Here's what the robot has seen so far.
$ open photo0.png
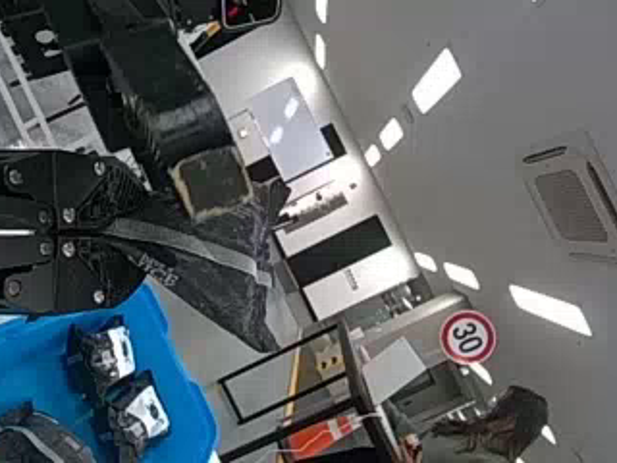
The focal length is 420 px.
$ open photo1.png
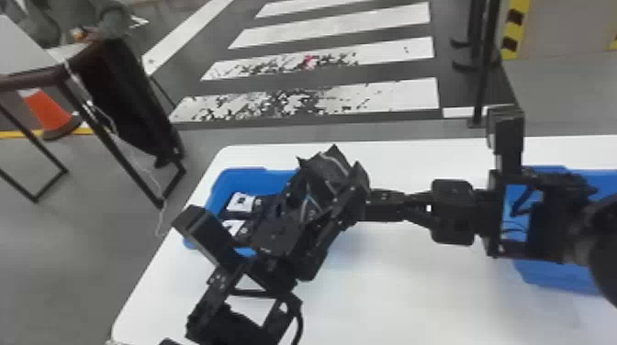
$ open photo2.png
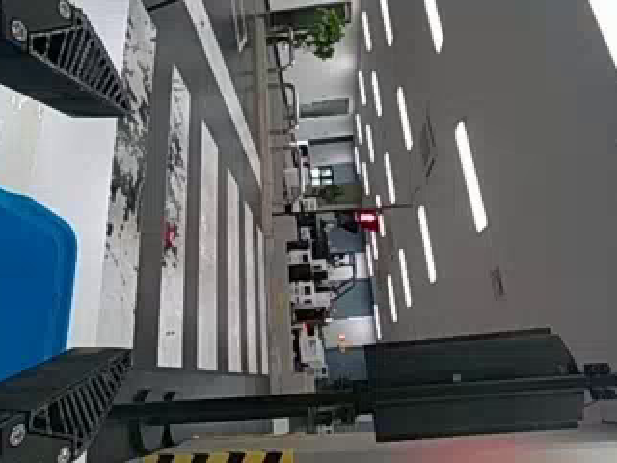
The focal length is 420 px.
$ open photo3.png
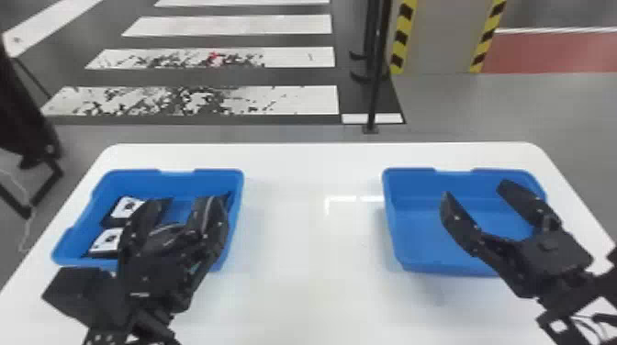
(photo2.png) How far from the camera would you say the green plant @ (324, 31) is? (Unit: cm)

738 cm

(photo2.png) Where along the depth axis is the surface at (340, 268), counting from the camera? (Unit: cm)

705 cm

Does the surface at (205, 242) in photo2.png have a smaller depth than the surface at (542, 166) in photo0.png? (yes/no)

no

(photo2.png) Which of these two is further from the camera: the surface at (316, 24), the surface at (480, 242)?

the surface at (316, 24)

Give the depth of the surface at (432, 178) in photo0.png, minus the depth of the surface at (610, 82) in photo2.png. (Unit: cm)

252 cm

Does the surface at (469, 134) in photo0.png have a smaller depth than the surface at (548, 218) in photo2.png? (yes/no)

no

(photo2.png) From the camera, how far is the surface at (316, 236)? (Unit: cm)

717 cm

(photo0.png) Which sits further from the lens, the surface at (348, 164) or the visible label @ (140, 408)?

the surface at (348, 164)

